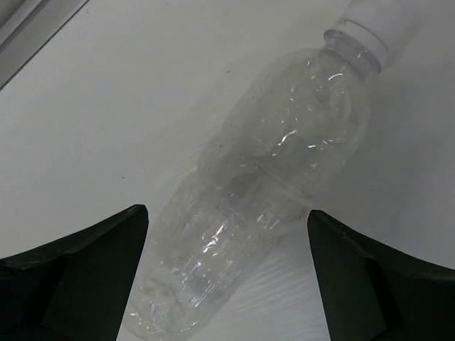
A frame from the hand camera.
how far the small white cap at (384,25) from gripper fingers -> roughly 138 mm
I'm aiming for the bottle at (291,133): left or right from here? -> right
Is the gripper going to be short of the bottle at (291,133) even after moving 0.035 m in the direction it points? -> yes
